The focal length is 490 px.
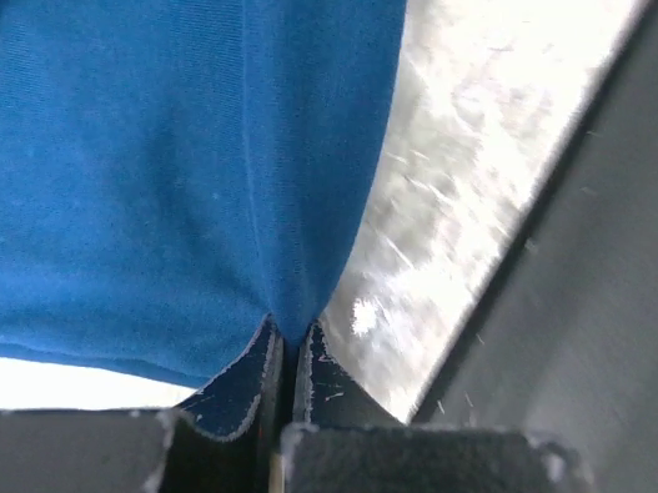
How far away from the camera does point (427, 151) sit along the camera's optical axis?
169 millimetres

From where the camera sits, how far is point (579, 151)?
0.566ft

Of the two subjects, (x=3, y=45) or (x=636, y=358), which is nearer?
(x=3, y=45)

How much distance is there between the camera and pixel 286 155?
0.146 metres

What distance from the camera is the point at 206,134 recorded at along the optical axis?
0.159 meters

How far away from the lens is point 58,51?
0.154 metres

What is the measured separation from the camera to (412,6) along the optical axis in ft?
0.539

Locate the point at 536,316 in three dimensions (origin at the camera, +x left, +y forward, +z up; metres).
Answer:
(-0.074, 0.175, -0.025)

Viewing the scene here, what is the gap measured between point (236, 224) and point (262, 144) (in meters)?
0.028

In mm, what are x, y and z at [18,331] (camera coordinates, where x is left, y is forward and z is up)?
(102, 156, -28)

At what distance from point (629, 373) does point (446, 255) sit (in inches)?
3.23

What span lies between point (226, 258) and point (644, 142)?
0.490 feet

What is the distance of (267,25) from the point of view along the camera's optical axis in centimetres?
14.1

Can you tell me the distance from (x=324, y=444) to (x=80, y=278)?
15.1cm

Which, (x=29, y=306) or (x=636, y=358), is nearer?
(x=29, y=306)

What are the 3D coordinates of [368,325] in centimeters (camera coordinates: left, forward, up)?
(-1.4, 17.3, -2.8)

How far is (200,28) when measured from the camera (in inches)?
6.07

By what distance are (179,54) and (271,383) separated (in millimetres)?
114

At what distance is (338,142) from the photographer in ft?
0.500

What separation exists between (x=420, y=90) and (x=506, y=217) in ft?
0.174
